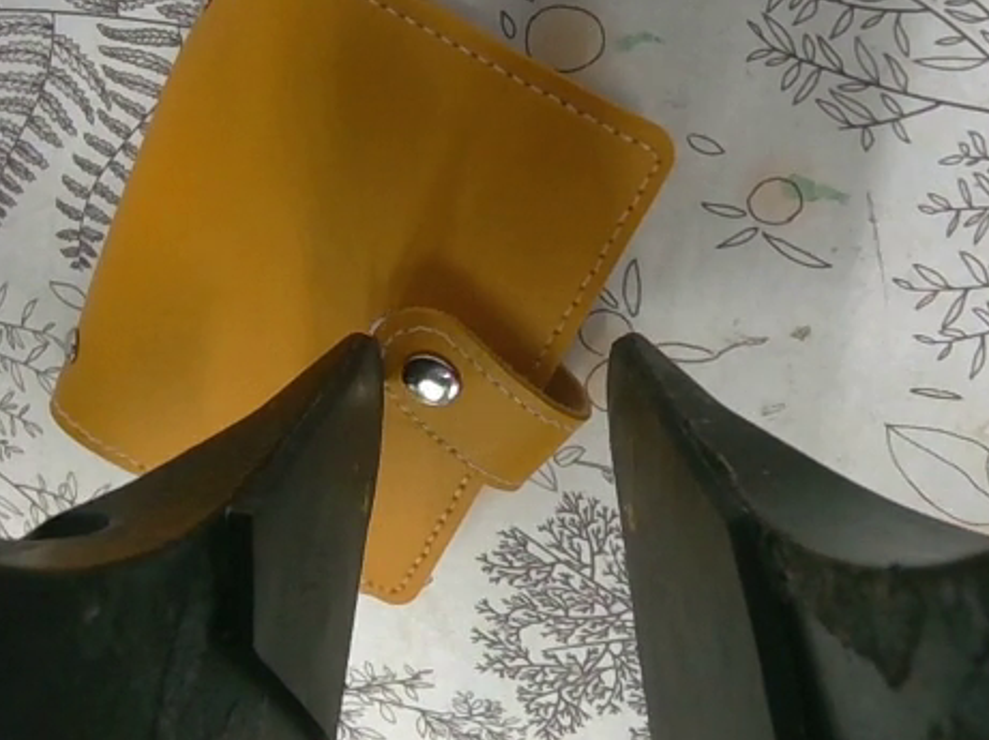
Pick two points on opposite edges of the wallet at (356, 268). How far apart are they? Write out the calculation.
Actual size: about 8.7 cm
Edges: (138, 157), (581, 384)
Size in the image = sqrt((581 - 138)^2 + (384 - 157)^2) = 498 px
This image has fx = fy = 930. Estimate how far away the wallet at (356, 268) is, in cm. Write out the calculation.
Distance = focal length * actual size / size in the image = 930 * 8.7 / 498 = 16.2 cm
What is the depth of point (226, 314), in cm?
16.5
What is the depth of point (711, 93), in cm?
14.8
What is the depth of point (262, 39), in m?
0.150
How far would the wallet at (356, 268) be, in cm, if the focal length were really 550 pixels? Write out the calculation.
Distance = focal length * actual size / size in the image = 550 * 8.7 / 498 = 9.6 cm
